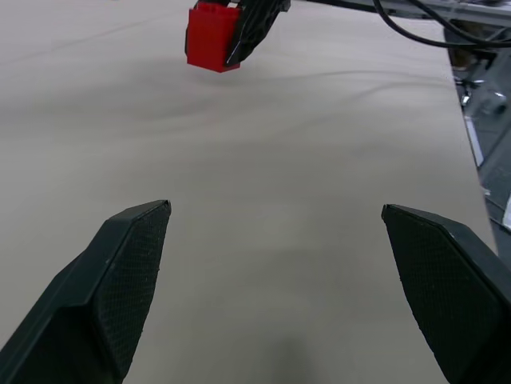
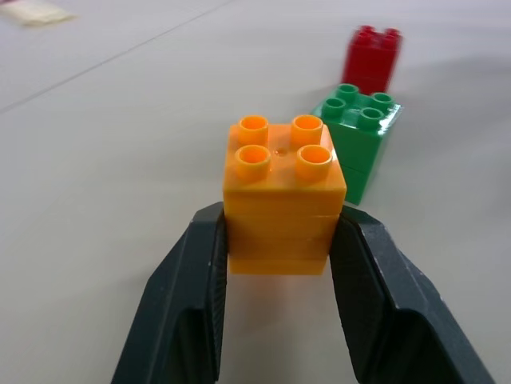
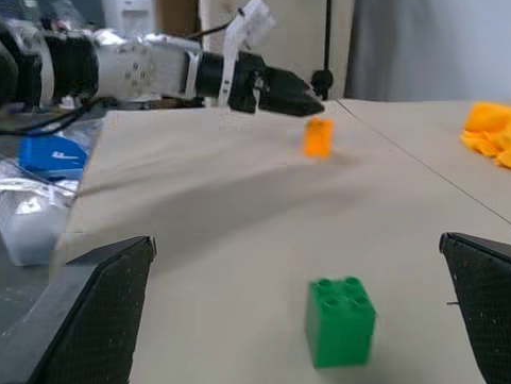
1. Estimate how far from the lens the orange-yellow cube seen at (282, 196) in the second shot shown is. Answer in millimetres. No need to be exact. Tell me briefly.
Roughly 82 mm from the viewpoint.
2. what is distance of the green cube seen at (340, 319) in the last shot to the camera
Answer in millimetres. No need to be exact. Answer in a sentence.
It's roughly 216 mm from the lens.
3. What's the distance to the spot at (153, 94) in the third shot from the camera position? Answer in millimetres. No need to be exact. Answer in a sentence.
The depth is 431 mm.
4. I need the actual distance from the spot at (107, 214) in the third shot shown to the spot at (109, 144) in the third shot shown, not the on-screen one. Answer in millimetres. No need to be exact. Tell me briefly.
Approximately 209 mm.
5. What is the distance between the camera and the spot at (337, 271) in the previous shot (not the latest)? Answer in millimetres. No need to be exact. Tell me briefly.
Approximately 88 mm.
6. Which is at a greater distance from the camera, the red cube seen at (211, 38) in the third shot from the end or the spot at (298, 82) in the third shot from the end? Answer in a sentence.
It would be the spot at (298, 82) in the third shot from the end.
